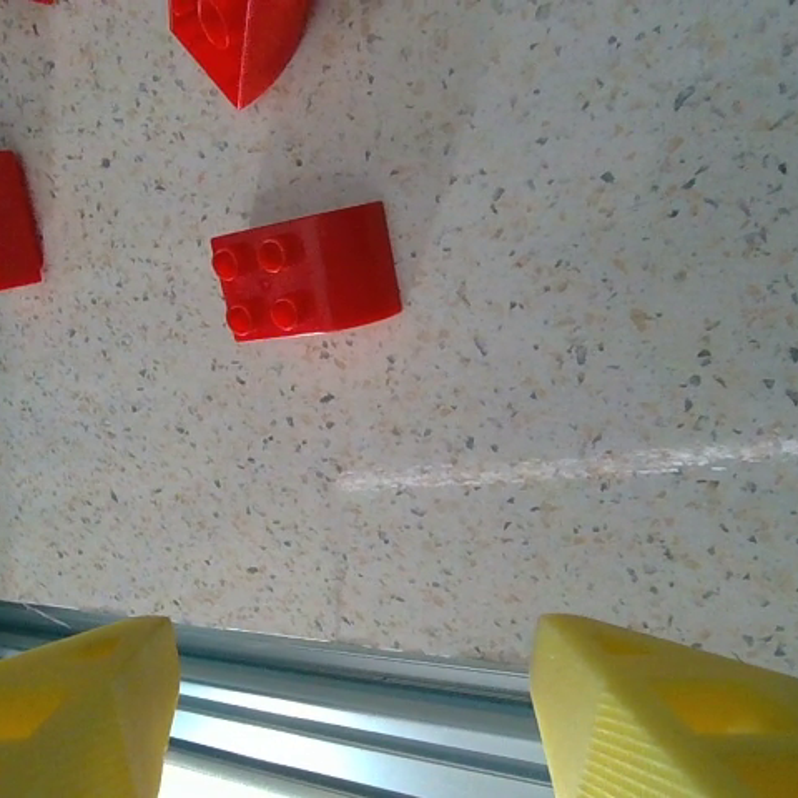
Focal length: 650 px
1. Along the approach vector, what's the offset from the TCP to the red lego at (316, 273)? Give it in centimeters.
about 10.5 centimeters
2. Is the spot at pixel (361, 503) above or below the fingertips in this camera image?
above
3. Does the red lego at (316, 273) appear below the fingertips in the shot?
no
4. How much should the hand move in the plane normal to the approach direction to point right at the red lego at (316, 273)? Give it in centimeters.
left by 0.9 centimeters, up by 2.7 centimeters
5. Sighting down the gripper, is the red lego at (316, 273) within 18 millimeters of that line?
no
